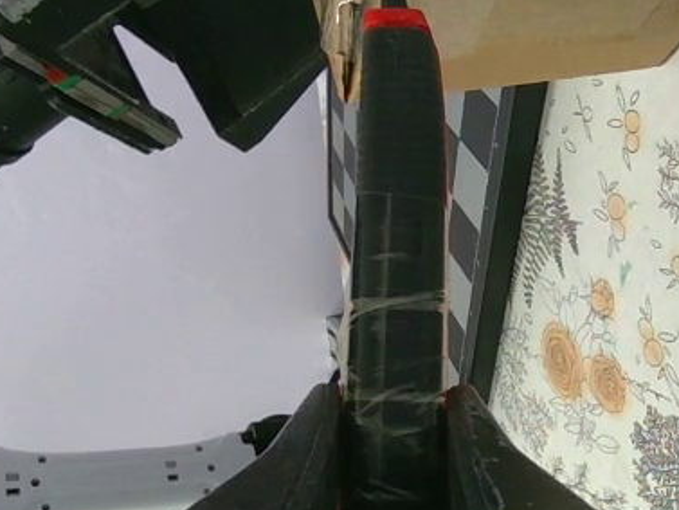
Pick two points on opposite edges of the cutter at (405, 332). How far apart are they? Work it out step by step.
True size ≈ 1.6 cm
Edge pixels: (349, 332), (446, 333)
Size in pixels = √((446 - 349)² + (333 - 332)²) = 97 px
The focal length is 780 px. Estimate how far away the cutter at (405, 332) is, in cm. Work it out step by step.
Distance from the camera = focal length · true size / size in pixels = 780 · 1.6 / 97 = 12.9 cm
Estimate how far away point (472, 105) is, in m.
0.386
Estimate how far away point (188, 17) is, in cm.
28.4
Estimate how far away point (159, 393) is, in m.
0.904
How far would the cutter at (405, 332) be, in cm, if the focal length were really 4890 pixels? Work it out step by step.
Distance from the camera = focal length · true size / size in pixels = 4890 · 1.6 / 97 = 80.7 cm
